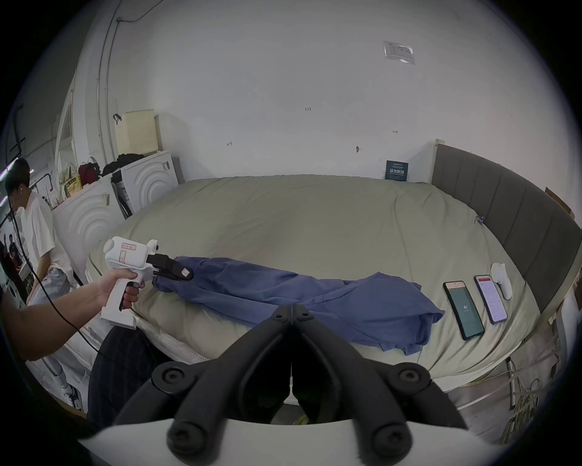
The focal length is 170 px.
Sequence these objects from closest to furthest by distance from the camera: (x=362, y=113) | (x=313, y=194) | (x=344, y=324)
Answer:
(x=344, y=324) → (x=313, y=194) → (x=362, y=113)

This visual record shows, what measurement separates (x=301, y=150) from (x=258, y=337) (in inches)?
49.52

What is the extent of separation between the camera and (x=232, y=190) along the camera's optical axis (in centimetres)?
95.5

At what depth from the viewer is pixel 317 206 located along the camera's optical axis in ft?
2.27

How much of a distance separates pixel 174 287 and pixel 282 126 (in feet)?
3.86

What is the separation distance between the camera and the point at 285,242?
502 mm

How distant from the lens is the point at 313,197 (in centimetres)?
77.1

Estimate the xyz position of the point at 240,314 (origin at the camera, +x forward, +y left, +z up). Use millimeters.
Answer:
(297, 97, -155)

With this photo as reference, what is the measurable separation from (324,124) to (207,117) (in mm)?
961

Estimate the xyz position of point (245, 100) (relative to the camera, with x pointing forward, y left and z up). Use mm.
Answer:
(1003, 339, 984)

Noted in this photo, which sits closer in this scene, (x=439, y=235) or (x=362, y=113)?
(x=439, y=235)

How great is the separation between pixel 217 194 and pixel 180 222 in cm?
31.1

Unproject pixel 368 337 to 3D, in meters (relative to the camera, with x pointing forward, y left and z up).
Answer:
(0.240, -0.131, -0.178)

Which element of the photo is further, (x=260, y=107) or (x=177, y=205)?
(x=260, y=107)

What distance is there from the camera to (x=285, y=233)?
21.49 inches

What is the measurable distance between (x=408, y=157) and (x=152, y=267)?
1.48 metres

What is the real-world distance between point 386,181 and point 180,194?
138.8cm

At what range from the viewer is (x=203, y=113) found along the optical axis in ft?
3.60

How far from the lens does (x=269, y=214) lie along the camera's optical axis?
66.2 centimetres

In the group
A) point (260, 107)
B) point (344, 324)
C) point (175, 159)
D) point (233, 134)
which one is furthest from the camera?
point (175, 159)

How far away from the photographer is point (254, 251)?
0.48 meters

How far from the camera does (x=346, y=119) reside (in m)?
0.96
